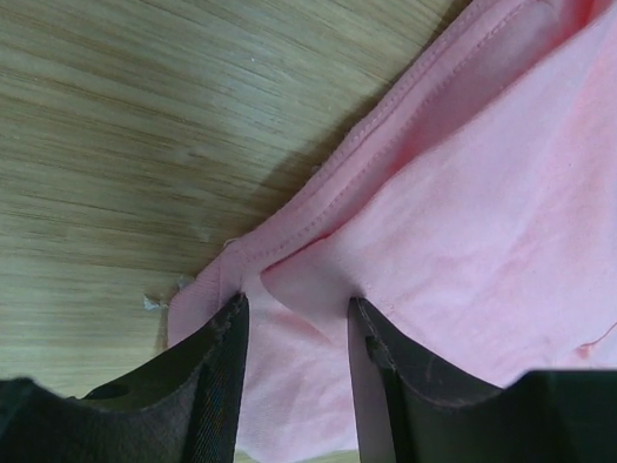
Along the camera's viewing axis, the spot at (384, 29) is 12 cm out.
Along the camera's viewing axis, the spot at (590, 19) is 13 cm out.
Along the camera's viewing axis, the spot at (128, 264) is 12 cm out.
Along the camera's viewing axis, the spot at (21, 301) is 12 cm out.
Along the camera's viewing axis, the spot at (337, 324) is 16 cm out.
